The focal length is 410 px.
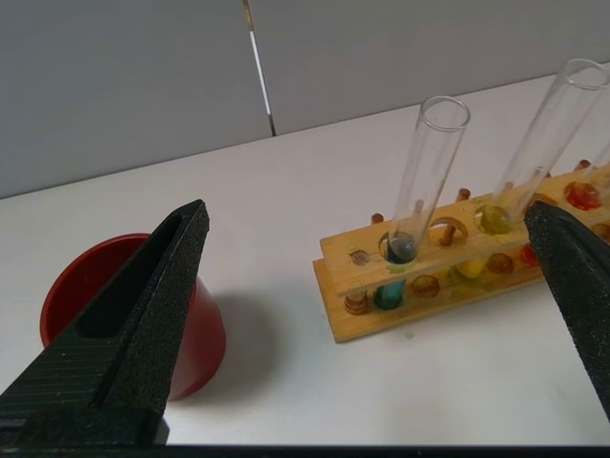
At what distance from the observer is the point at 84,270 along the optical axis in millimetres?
245

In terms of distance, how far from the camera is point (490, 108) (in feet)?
1.37

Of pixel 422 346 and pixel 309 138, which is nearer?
pixel 422 346

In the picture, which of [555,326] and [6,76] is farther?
[6,76]

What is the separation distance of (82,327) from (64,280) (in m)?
0.18

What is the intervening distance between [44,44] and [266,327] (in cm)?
25.6

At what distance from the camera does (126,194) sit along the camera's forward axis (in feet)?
1.29

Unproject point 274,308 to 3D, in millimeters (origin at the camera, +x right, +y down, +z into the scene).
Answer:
(-22, 60, 314)

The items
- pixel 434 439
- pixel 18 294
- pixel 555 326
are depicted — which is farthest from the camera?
pixel 18 294

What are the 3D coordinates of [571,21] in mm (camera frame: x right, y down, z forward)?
(266, -207, 387)

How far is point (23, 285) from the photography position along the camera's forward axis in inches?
13.69

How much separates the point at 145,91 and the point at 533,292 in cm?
34.9

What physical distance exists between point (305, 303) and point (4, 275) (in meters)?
0.25

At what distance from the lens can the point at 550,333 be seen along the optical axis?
0.924 feet

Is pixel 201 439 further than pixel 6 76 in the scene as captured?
No

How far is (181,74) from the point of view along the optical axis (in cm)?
34.0

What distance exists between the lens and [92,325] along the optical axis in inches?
3.20

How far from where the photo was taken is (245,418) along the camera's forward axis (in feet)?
0.89

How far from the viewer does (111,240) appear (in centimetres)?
24.7

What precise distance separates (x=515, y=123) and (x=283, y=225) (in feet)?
0.85

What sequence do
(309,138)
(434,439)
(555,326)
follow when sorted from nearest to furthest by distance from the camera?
(434,439) → (555,326) → (309,138)

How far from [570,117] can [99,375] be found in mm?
180

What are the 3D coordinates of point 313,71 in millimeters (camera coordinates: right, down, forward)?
(8, -141, 367)
